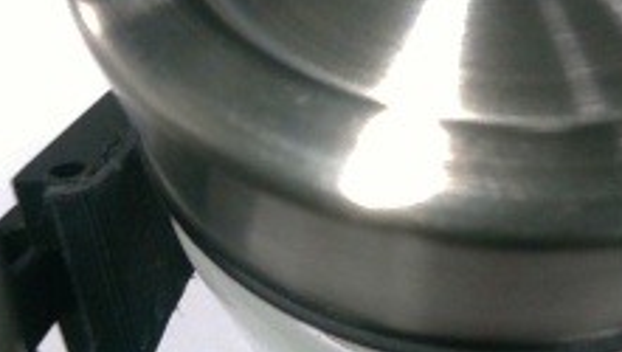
Compute the norm of the vector from pixel [94, 342] to pixel [99, 277]. I need it in cm. Number only.
1.0

what depth is pixel [116, 246] at
I need it in cm. Number only.
8.0

Does pixel [83, 313] sit beyond the 12 cm mark from the camera? (yes/no)
No.

distance from camera to pixel [37, 66]? I need it in cm. Number only.
24.9

What's the straight distance from pixel [105, 325] over to pixel [37, 66]? I need it in cm. Number only.
19.3

Checking: how far is pixel [105, 325] from my camera right now? I need it in cm. Number only.
8.3

Along the viewing direction, how far away is pixel [80, 167]? I need it in cm. Number only.
8.1

